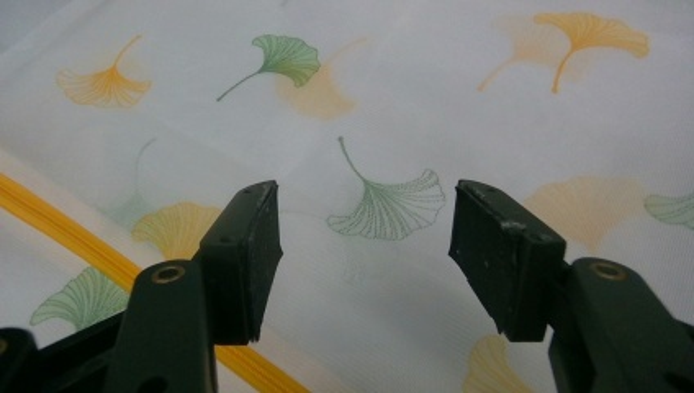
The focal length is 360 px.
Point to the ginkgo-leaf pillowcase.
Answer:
(393,123)

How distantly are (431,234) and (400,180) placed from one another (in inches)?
1.13

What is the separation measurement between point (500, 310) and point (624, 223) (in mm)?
100

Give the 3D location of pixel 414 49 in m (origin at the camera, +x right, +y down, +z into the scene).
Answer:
(0.038, -0.081, 0.196)

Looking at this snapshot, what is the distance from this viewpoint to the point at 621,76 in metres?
0.171

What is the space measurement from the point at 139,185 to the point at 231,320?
135 millimetres

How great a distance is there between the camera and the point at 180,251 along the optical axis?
0.159 m

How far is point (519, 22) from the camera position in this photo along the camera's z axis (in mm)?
195

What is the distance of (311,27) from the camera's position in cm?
21.4

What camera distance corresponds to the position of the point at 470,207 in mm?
91

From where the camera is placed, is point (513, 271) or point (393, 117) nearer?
point (513, 271)

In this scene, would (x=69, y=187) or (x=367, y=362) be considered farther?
(x=69, y=187)

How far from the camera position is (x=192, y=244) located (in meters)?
0.159

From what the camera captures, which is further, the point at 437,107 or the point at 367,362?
the point at 437,107

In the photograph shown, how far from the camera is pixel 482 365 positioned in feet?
0.413

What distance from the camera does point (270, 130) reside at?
183 mm

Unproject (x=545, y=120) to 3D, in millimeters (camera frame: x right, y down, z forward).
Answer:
(94, -36, 166)

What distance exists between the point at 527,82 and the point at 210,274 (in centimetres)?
17.4
